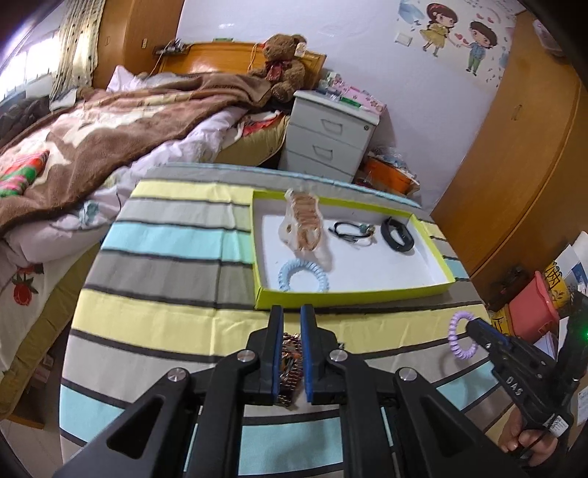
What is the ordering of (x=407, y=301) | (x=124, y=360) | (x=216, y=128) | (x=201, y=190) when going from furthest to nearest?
(x=216, y=128), (x=201, y=190), (x=407, y=301), (x=124, y=360)

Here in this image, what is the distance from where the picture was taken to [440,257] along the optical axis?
29.2 cm

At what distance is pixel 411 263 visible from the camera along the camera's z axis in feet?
1.01

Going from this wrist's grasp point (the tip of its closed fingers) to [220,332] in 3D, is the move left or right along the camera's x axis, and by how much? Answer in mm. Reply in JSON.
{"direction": "left", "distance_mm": 61}

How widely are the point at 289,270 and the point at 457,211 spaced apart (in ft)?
3.90

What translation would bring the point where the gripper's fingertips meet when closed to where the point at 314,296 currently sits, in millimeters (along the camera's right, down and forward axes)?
(21, 4, 67)

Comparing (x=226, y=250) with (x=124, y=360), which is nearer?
(x=124, y=360)

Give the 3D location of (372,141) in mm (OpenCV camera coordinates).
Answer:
(516, -700, 1235)

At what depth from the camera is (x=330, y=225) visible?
316mm

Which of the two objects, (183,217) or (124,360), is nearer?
(124,360)

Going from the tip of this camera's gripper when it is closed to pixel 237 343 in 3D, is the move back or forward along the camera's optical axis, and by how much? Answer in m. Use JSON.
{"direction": "forward", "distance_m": 0.047}

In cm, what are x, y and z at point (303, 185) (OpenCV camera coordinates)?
(2.1, -11.4, 37.4)

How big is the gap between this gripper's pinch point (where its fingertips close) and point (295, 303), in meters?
0.07

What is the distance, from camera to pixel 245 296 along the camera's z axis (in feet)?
0.69

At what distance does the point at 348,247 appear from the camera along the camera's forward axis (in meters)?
0.29

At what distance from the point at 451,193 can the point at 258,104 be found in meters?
1.21

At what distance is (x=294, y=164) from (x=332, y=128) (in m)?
0.27

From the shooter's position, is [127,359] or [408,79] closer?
[127,359]

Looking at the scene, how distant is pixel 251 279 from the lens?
0.740 feet

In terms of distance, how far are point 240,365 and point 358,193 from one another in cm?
40.2

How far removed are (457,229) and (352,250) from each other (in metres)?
0.99

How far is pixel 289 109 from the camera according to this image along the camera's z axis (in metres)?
0.96

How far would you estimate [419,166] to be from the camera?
1.22 meters

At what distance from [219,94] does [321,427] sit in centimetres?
107.9

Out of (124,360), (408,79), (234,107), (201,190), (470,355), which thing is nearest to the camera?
(124,360)

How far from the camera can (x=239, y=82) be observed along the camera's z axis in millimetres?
837

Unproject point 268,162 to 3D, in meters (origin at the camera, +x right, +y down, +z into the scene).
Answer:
(-0.110, -0.454, 1.067)
